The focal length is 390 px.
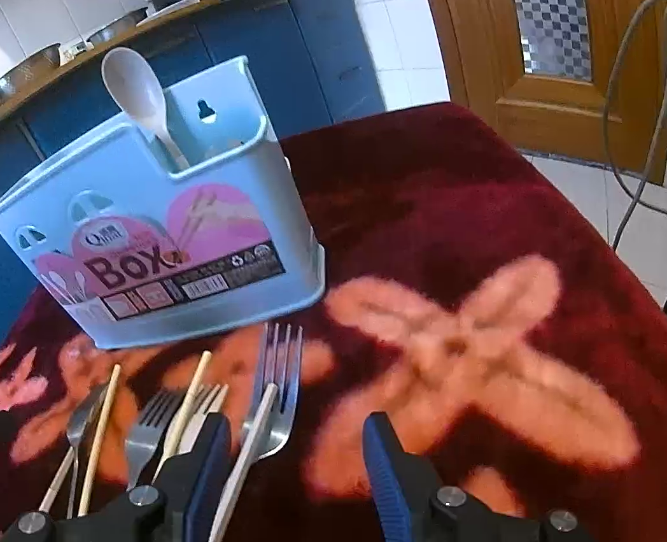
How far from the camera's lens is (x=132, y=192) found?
6.90 inches

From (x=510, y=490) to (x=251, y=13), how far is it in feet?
3.752

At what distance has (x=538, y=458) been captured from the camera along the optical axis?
0.405ft

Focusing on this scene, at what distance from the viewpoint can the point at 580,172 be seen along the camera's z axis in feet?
3.999

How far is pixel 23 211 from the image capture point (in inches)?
6.94

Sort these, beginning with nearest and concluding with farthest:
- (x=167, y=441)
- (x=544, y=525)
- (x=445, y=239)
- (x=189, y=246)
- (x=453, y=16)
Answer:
(x=544, y=525) < (x=167, y=441) < (x=189, y=246) < (x=445, y=239) < (x=453, y=16)

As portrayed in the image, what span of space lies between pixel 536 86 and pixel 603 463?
1.445 meters

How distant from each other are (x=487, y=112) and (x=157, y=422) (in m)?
1.538

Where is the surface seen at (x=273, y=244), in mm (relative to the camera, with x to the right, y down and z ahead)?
(-32, -15, 210)

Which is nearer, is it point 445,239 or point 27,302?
point 445,239

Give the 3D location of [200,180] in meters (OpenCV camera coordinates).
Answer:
(-0.063, -0.045, 0.179)

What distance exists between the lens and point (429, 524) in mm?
68

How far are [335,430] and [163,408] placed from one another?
3.92 inches

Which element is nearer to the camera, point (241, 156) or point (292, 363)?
point (241, 156)

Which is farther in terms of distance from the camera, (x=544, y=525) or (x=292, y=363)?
(x=292, y=363)

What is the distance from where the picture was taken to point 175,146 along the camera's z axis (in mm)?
213

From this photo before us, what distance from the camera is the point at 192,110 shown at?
0.211 meters

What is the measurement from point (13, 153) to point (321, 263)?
641 millimetres

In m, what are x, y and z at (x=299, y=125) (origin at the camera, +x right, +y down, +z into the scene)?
(-0.096, -0.452, 1.146)

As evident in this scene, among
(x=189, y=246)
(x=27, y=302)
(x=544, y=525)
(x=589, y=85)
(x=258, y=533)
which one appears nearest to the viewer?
(x=544, y=525)

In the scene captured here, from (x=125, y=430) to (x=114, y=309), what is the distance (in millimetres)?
82

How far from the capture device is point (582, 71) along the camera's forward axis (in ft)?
3.391

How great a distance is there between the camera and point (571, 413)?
13.3 centimetres
